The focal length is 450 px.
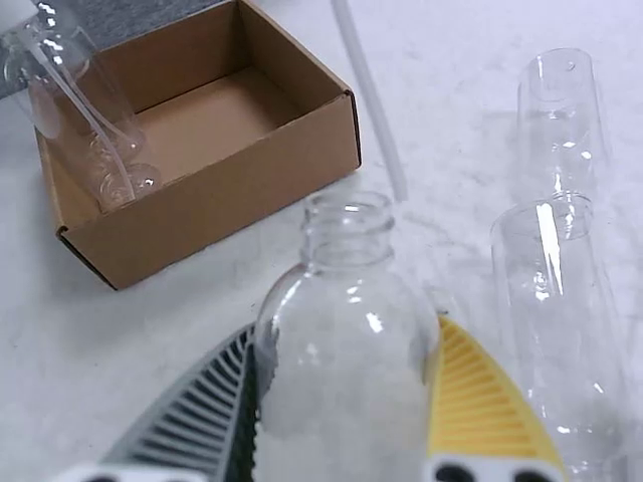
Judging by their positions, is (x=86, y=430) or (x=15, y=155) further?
(x=15, y=155)

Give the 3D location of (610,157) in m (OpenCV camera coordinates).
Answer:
(0.160, -0.048, 0.253)

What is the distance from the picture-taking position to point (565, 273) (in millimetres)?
214

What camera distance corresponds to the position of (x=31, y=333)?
0.233 meters

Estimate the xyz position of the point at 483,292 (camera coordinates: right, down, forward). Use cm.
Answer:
(7.6, 2.3, 21.3)

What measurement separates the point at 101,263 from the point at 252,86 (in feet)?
0.599

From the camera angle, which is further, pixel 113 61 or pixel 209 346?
pixel 113 61

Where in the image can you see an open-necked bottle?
(347, 271)

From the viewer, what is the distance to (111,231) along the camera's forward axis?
0.724 feet

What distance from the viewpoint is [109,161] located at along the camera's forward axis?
27.5 cm

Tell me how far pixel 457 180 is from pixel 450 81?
0.314 feet

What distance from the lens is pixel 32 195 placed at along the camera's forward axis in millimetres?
301

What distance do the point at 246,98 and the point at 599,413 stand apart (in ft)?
0.935

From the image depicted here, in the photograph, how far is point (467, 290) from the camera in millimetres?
215

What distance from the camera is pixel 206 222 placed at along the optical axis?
9.61 inches

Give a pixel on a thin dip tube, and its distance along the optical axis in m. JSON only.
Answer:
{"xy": [375, 106], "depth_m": 0.309}

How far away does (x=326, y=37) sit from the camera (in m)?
0.373

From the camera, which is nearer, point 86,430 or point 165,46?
point 86,430

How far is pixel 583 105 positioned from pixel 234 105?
0.231m
